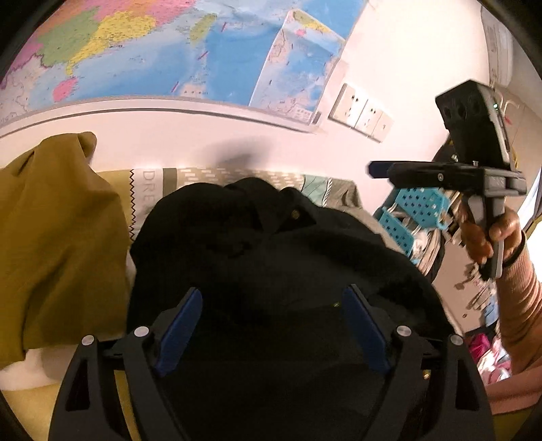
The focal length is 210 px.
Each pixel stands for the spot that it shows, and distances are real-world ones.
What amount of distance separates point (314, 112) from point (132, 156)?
29.3cm

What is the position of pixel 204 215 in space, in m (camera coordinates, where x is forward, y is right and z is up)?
(0.224, -0.074, 0.020)

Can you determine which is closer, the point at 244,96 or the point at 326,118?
the point at 244,96

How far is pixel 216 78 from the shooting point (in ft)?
0.641

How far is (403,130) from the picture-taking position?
516mm

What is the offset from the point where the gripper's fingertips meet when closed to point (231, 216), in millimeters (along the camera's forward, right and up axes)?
(114, -46, 54)

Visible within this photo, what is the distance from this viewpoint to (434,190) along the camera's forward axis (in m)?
0.648

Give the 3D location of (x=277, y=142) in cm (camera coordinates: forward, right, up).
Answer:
(33.3, 1.0, 15.2)

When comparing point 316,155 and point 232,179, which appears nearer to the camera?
point 232,179

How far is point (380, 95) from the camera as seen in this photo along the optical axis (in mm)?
356

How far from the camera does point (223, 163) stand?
1.026 feet

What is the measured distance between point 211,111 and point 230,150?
0.256 ft

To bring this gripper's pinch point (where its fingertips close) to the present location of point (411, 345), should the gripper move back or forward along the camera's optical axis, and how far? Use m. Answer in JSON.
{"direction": "back", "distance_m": 0.075}

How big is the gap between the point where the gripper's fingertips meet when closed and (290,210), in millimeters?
184

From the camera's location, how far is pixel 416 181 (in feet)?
0.531

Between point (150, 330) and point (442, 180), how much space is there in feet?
0.804

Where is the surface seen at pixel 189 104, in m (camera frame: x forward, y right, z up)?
(0.209, -0.100, 0.157)

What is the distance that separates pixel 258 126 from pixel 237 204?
134 millimetres

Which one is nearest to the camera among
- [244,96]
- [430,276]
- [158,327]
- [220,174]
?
[158,327]

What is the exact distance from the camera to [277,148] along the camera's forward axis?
13.53 inches

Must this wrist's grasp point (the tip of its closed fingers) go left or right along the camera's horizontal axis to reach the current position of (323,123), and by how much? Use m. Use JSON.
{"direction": "right", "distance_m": 0.097}

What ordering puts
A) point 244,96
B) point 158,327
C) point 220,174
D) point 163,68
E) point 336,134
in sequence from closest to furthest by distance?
point 158,327 → point 163,68 → point 244,96 → point 220,174 → point 336,134

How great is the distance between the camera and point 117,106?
157mm

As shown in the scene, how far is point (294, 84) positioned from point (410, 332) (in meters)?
0.316

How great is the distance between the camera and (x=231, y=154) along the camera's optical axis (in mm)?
306

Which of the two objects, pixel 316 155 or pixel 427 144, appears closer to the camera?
pixel 316 155

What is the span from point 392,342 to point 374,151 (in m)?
0.582
